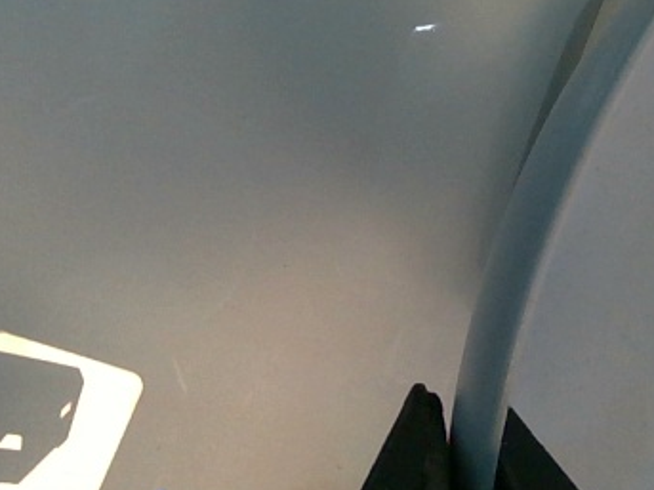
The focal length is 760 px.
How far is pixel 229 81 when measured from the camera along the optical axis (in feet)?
1.115

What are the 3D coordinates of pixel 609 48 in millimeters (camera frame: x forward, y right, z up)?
(83, 31, 22)

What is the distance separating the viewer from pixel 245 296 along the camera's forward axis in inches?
13.73

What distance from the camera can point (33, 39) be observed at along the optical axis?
0.304m

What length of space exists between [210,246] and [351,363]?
3.61 inches

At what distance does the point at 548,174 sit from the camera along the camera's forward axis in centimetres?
8.2

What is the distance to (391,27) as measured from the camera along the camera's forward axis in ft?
1.223

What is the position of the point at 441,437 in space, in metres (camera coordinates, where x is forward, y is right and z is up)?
(0.084, 0.013, -0.022)

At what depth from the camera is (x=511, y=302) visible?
85 mm

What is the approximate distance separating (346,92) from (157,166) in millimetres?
97

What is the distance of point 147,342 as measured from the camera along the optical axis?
33.1cm

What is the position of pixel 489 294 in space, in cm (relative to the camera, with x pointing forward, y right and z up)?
(8.6, 1.9, -0.6)

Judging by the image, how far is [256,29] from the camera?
0.344 m

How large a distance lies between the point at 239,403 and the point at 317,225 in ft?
0.293

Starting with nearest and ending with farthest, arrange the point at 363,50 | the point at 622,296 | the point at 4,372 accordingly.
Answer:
the point at 622,296, the point at 4,372, the point at 363,50

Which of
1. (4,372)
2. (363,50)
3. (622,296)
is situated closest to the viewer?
(622,296)

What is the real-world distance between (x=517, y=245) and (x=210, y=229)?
26.6cm

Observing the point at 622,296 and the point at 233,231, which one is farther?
the point at 233,231

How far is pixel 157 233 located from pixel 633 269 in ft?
0.800

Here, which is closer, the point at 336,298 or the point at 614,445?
the point at 614,445

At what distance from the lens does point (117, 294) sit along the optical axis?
0.325 m

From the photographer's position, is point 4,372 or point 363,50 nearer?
point 4,372

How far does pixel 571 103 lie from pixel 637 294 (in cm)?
4.9
